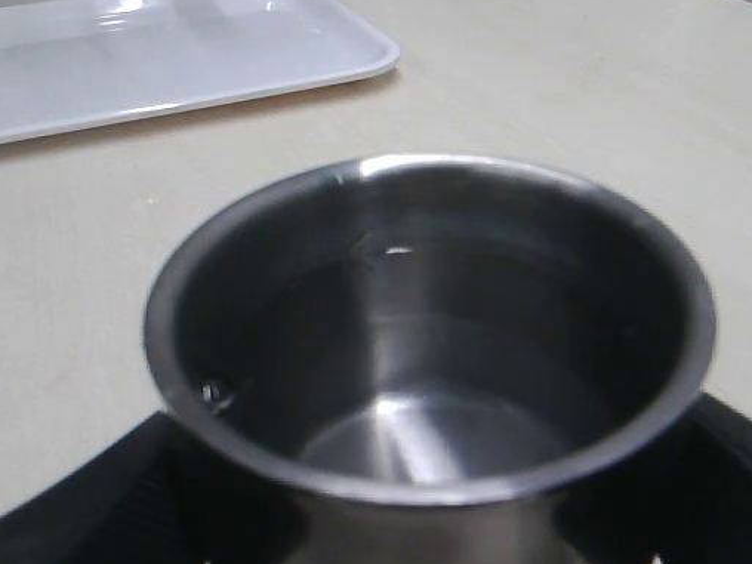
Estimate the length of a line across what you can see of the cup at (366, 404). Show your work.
True span ≈ 6.0 cm
Endpoints: (168, 404), (690, 404)
Span in pixels = 690 − 168 = 522 px
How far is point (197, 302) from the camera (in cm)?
11.0
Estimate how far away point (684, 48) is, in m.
0.42
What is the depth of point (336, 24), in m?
0.44
